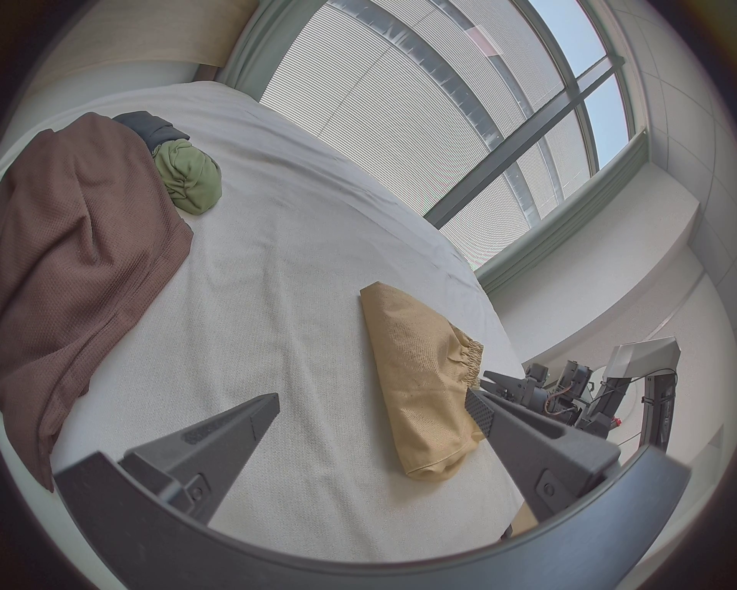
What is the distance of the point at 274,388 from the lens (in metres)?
0.158

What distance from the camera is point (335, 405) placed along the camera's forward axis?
0.186 m

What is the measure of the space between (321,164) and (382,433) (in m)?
0.705

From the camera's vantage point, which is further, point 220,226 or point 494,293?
point 494,293

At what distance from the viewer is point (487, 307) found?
984 millimetres

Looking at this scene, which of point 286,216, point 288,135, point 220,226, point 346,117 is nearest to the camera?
point 220,226

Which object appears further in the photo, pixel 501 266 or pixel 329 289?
pixel 501 266

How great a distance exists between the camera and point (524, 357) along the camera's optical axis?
1.516m

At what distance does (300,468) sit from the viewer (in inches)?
5.02

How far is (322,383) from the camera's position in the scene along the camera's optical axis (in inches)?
7.54

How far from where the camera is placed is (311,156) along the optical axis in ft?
1.798

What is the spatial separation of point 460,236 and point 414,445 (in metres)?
1.604

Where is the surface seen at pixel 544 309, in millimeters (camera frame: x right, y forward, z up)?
(1645, 1478, -121)

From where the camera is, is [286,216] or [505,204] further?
[505,204]

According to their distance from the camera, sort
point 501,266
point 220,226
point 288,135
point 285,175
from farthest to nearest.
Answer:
1. point 501,266
2. point 288,135
3. point 285,175
4. point 220,226

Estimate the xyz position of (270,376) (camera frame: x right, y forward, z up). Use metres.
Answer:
(-0.088, 0.162, -0.073)

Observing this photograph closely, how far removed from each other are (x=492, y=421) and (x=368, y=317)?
217 millimetres

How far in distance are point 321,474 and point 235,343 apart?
0.455ft

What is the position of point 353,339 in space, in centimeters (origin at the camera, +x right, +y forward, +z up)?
(-1.9, 25.5, -5.6)

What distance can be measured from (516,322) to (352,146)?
2022 millimetres

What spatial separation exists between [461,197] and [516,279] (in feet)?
3.728

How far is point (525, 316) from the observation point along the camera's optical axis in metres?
1.604

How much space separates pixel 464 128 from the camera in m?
0.950
